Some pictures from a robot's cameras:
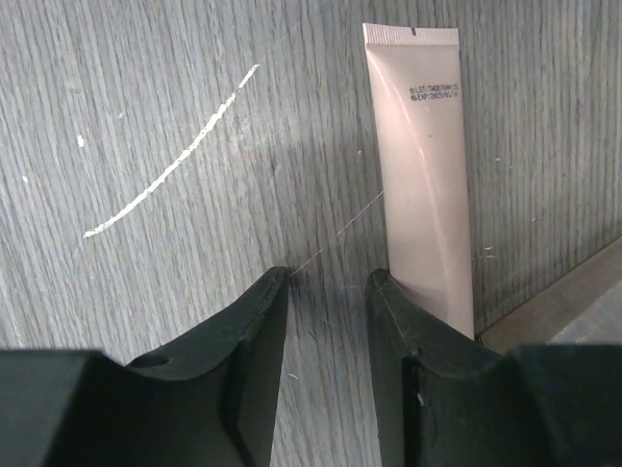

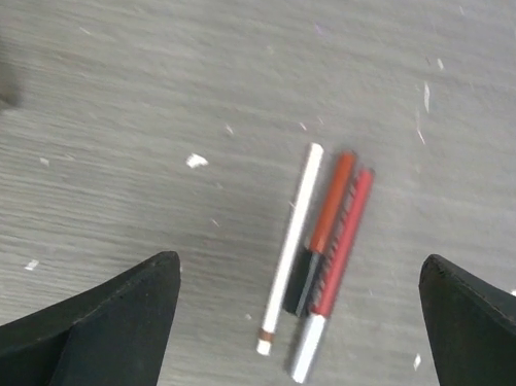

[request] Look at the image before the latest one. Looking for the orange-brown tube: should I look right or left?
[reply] Right.
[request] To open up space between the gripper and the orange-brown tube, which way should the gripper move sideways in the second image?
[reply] Left.
